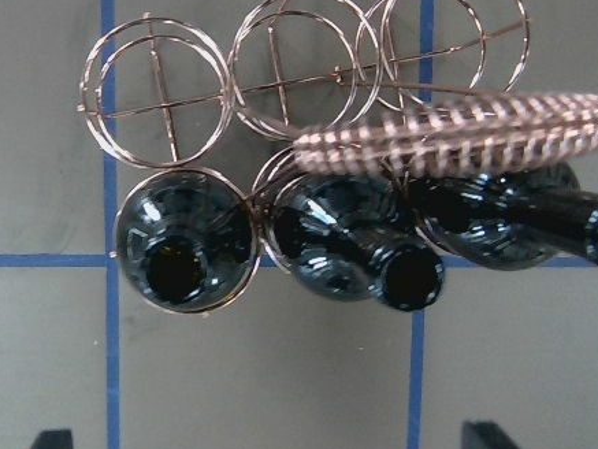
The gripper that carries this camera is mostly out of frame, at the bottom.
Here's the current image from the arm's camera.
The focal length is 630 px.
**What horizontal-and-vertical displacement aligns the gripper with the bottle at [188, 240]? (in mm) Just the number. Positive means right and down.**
(-22, -40)

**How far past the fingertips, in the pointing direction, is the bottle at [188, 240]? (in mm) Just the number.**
70

